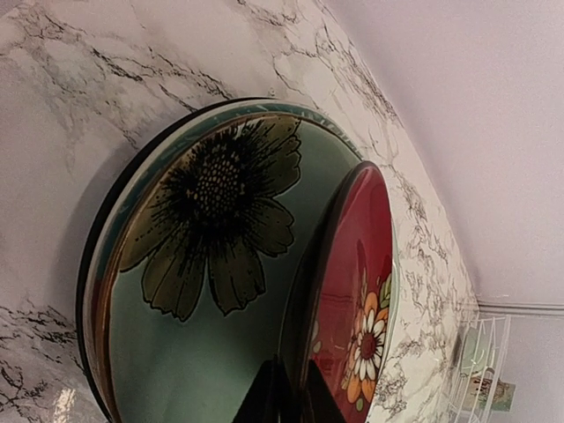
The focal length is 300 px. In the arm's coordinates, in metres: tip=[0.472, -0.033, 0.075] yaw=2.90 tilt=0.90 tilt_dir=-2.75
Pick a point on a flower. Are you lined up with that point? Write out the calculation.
Flower: at (210, 213)
Where the gripper would land if lowered straight down: (229, 344)
Gap right in the picture ~ -0.010 m
Gap up in the picture ~ 0.055 m
Picture right, in the arm's axes = (cos(yaw), sin(yaw)) = (cos(2.90), sin(2.90)) = (-0.971, 0.239)
Picture up, in the arm's axes = (-sin(yaw), cos(yaw)) = (-0.239, -0.971)
Move = gap right * picture right + gap up * picture up = -0.010 * (-0.971, 0.239) + 0.055 * (-0.239, -0.971) = (-0.003, -0.056) m
New position = tip + move = (0.472, -0.033) + (-0.003, -0.056) = (0.469, -0.089) m
Distance to move = sqrt((-0.003)**2 + (-0.056)**2) = 0.056 m
Lined up (within 0.02 m)? 0.056 >= 0.02, so no
